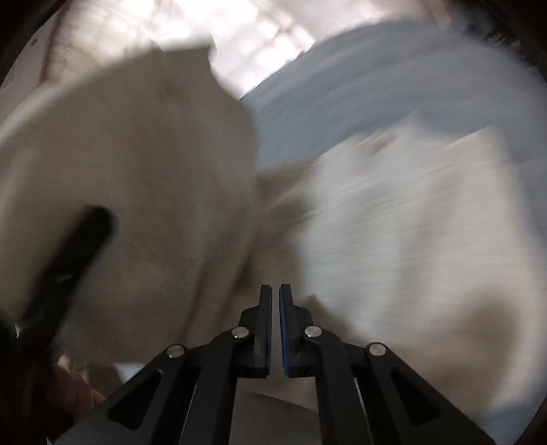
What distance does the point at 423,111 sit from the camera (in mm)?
190

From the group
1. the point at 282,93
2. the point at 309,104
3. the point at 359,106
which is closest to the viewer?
the point at 359,106

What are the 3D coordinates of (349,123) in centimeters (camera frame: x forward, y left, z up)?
(28.2, -11.9, 17.9)

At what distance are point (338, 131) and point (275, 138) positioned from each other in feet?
0.56

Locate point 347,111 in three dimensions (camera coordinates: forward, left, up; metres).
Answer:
(0.302, -0.127, 0.218)

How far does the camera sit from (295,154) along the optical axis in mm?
342

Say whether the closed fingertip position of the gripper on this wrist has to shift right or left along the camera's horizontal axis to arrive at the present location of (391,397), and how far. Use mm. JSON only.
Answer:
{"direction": "right", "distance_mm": 34}

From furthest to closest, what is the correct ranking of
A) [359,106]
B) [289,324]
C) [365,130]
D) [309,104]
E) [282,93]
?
[282,93], [309,104], [359,106], [365,130], [289,324]

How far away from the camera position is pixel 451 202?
12.0 centimetres

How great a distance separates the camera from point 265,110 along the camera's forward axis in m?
0.56

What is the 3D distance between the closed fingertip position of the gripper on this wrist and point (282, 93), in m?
0.65

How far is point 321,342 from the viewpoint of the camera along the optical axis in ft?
0.23

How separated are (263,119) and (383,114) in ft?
1.24

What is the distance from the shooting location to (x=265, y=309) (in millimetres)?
95

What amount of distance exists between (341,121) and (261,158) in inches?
7.42

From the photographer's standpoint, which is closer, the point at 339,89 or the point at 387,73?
the point at 387,73

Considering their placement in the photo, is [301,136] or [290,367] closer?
[290,367]

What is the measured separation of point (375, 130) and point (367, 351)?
276mm

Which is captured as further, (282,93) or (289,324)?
(282,93)

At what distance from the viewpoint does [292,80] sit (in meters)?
0.58

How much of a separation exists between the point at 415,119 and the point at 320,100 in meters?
0.25

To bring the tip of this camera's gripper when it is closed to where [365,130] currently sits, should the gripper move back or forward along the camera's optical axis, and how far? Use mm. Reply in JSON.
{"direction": "forward", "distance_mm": 121}

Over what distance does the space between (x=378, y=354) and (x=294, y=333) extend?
3.4 centimetres

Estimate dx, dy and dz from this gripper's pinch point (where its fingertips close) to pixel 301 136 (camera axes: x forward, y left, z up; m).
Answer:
(0.229, -0.049, 0.224)

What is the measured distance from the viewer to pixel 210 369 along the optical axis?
56 millimetres

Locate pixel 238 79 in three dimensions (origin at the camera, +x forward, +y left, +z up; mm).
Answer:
(1027, 224, 977)

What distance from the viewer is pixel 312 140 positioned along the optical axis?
326 mm
